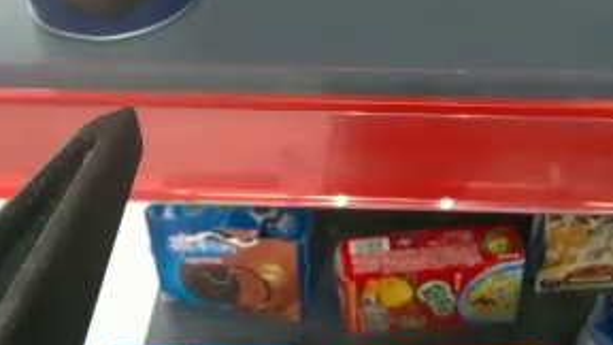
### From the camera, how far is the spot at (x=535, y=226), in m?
0.562m

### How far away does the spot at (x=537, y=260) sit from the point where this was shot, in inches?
22.6in

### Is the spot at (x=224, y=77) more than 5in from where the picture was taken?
yes

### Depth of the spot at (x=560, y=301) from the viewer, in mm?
588mm

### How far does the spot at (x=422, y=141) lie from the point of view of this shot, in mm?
226mm

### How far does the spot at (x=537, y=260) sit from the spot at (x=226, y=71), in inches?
16.6in

